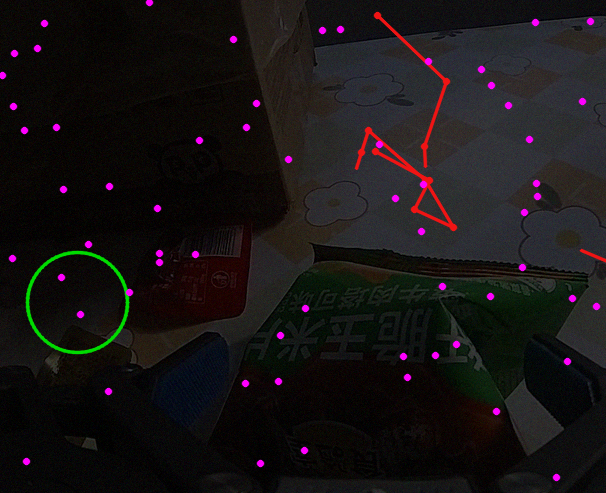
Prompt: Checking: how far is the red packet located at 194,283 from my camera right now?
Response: about 27.4 cm

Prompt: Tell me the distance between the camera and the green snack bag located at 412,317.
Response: about 11.4 cm

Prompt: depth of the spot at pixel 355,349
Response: about 11.7 cm

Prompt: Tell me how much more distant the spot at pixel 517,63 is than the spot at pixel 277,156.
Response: about 11.3 cm

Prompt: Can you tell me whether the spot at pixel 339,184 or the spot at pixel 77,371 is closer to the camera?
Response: the spot at pixel 77,371

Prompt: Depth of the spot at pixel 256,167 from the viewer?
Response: about 28.6 cm

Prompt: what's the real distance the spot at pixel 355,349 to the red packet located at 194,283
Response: about 17.3 cm

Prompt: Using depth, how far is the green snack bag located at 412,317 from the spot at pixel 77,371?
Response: about 21.0 cm

